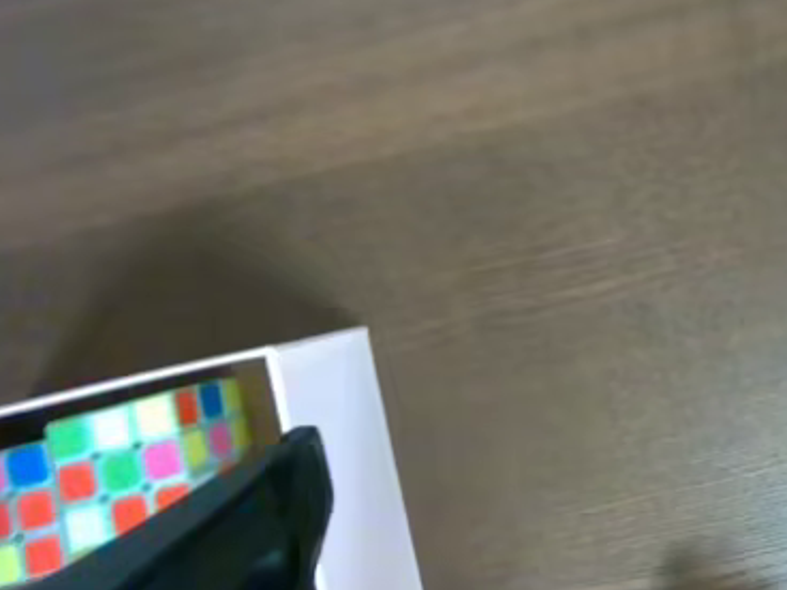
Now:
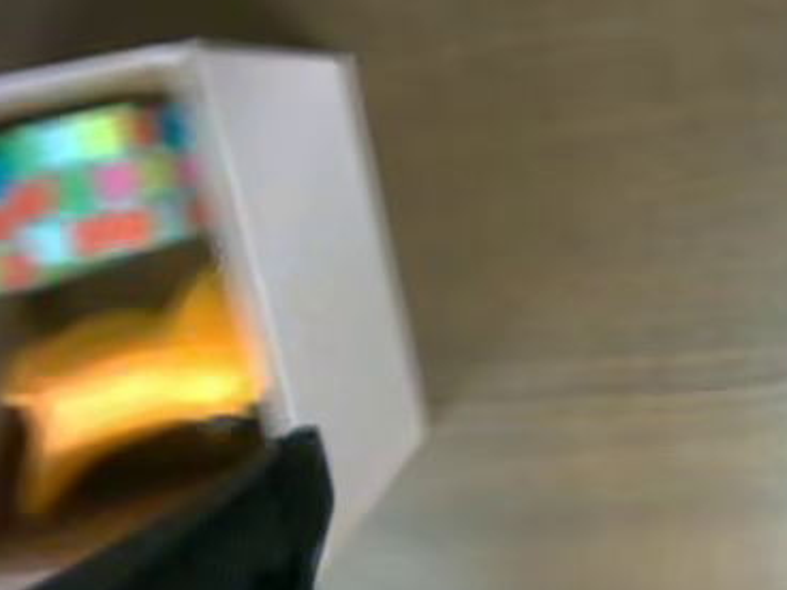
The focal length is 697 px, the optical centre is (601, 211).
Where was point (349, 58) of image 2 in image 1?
[366, 327]
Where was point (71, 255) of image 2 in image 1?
[107, 535]
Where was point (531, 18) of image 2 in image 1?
[530, 281]
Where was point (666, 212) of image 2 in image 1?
[656, 439]
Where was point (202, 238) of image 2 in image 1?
hidden
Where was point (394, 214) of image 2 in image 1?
[410, 461]
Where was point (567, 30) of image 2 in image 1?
[562, 290]
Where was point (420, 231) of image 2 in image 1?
[434, 476]
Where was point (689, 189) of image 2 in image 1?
[675, 417]
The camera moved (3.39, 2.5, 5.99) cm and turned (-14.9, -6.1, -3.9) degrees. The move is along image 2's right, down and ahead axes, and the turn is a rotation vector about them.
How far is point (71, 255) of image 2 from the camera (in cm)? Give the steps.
Same point in image 1: (107, 535)
Lens distortion: small
With the camera's turn undone = (107, 535) rotated by (14.9, 6.1, 3.9) degrees = (229, 295)
Parallax in x = 229 - 71 = 158 px
Pixels from centre = 229 - 601 = -372 px
Depth = (focal length * move right - pixels from centre * move ahead) / parallax = (697 * 3.39 - (-372) * 5.99) / 158 = (2362.83 - (-2228.28)) / 158 = 4591.11 / 158 = 29.1 cm
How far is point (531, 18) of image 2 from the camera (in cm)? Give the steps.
Same point in image 1: (530, 281)
Lens distortion: small
With the camera's turn undone = (530, 281) rotated by (14.9, 6.1, 3.9) degrees = (606, 96)
Parallax in y = 96 - 18 = 78 px
Pixels from centre = 96 - 211 = -115 px
Depth = (focal length * move down - pixels from centre * move ahead) / parallax = (697 * 2.5 - (-115) * 5.99) / 78 = (1742.5 - (-688.85)) / 78 = 2431.35 / 78 = 31.2 cm
